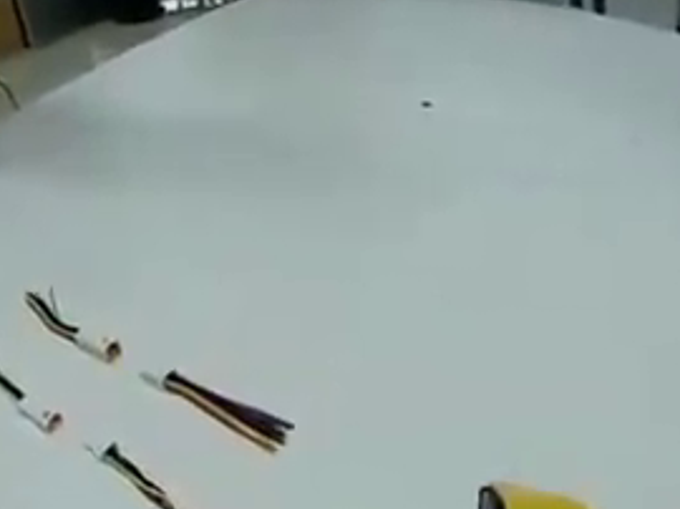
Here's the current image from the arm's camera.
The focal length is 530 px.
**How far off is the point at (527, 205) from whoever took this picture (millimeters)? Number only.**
363

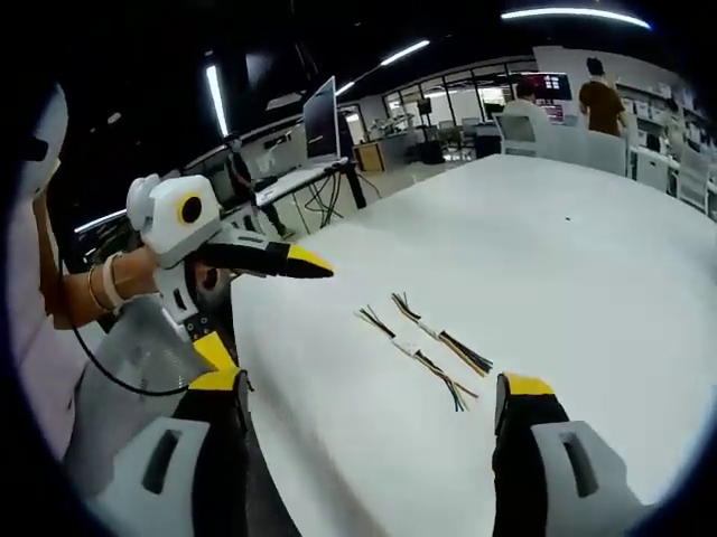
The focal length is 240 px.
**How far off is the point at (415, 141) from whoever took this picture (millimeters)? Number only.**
4587

